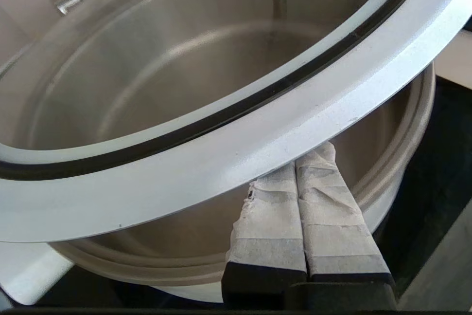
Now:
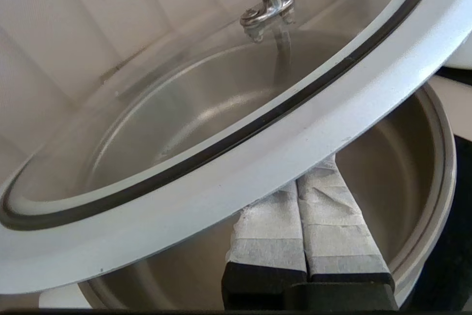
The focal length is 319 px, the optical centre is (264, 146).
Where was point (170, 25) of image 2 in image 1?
out of view
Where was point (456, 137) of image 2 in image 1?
[437, 77]
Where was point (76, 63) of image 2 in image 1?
out of view
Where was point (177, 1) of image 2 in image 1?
out of view
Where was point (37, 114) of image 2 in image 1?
out of view
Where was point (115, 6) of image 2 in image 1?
out of view
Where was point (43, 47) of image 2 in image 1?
out of view
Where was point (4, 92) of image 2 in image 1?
out of view
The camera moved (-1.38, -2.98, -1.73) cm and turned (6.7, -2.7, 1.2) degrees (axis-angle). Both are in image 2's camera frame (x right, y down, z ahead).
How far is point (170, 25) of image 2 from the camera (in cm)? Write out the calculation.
Same point in image 1: out of view, so can't triangulate
Depth by eye ≈ 42.4 cm
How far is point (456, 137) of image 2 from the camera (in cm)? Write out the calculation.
Same point in image 1: (437, 77)
Lens distortion: small
Without the rotation = (437, 77) rotated by (-6.7, 2.7, -1.2) degrees = (452, 110)
Disparity in y = 110 - 137 = -27 px
Pixels from centre = 110 - 146 = -36 px
Depth = (focal length * move down - pixels from centre * move ahead) / disparity = (319 * (-2.98) - (-36) * (-1.73)) / (-27) = (-950.62 - 62.28) / (-27) = -1012.9 / (-27) = 37.5 cm
